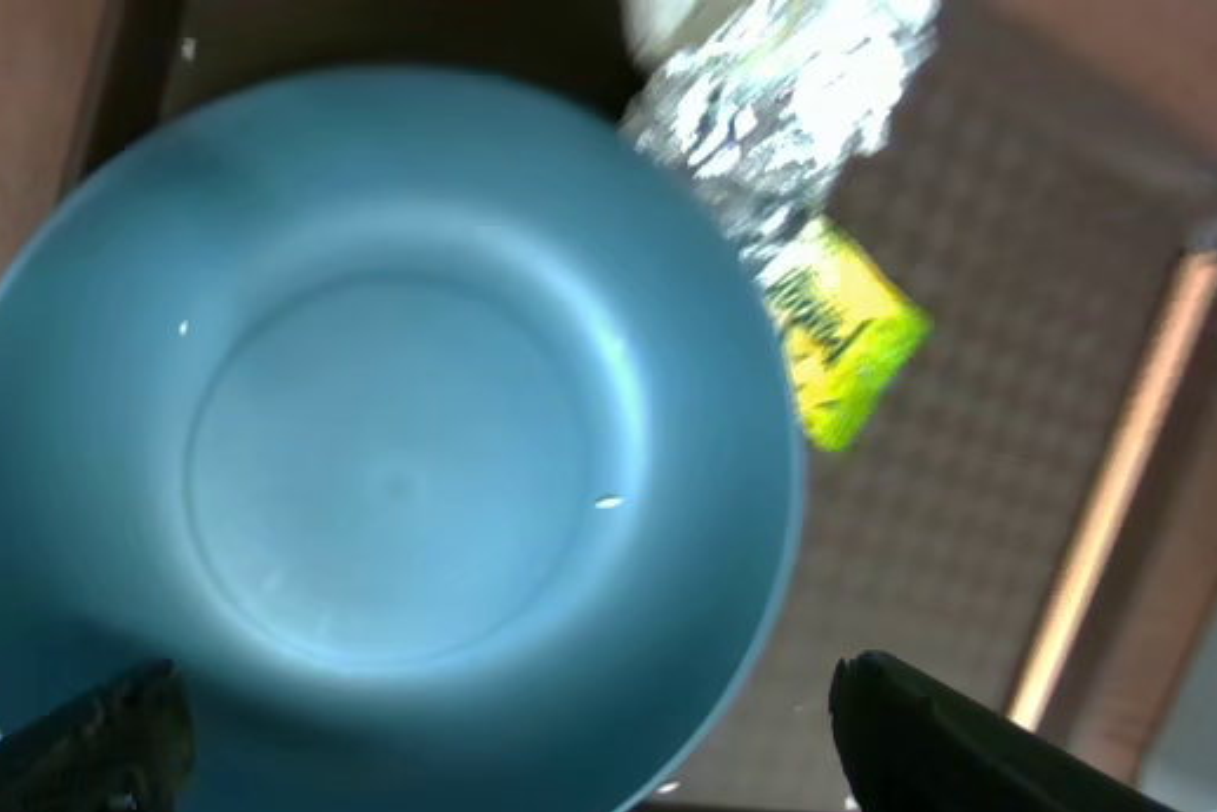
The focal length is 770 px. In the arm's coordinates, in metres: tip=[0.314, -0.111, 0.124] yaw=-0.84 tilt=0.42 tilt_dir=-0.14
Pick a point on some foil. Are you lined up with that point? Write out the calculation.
Foil: at (766, 104)
Spot straight below the gripper: (355, 458)
Error right in the picture ≈ 0.100 m
Error up in the picture ≈ 0.095 m
Picture right, in the arm's axes = (cos(yaw), sin(yaw)) = (cos(-0.84), sin(-0.84)) = (0.667, -0.745)
Picture up, in the arm's axes = (-sin(yaw), cos(yaw)) = (0.745, 0.667)
Move = error right × picture right + error up × picture up = 0.100 × (0.667, -0.745) + 0.095 × (0.745, 0.667) = (0.137, -0.011) m
Target = tip + move = (0.314, -0.111) + (0.137, -0.011) = (0.451, -0.122) m
Distance to move = √(0.137² + (-0.011)²) = 0.137 m
Lined up (within 0.02 m)? 0.137 ≥ 0.02, so no
